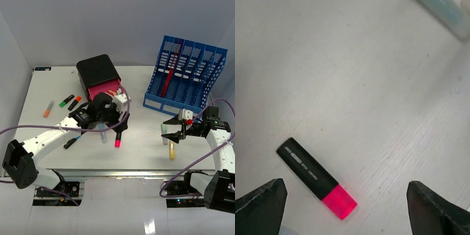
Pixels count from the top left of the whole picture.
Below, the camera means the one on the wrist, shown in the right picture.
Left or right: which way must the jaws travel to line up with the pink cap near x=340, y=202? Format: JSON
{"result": "left"}

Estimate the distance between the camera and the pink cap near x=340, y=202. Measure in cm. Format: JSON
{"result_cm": 29.3}

